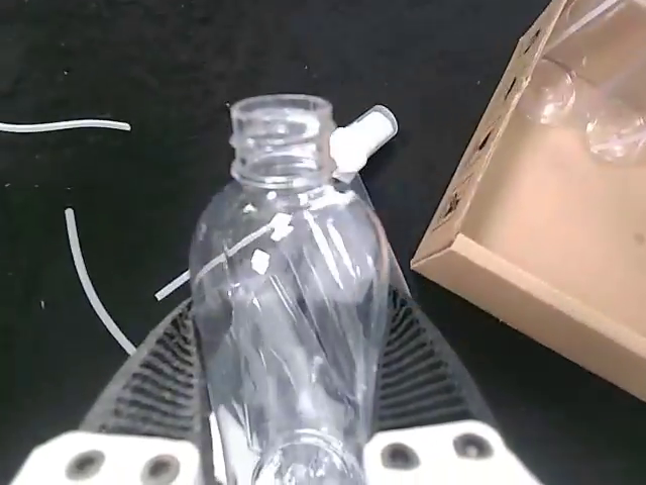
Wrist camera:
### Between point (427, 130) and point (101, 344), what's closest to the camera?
point (101, 344)

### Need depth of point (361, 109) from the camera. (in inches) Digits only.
9.0

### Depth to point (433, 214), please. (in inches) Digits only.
8.7

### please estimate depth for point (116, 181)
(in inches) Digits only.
8.4

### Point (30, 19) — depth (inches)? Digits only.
9.0

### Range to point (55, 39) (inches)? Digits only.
8.9

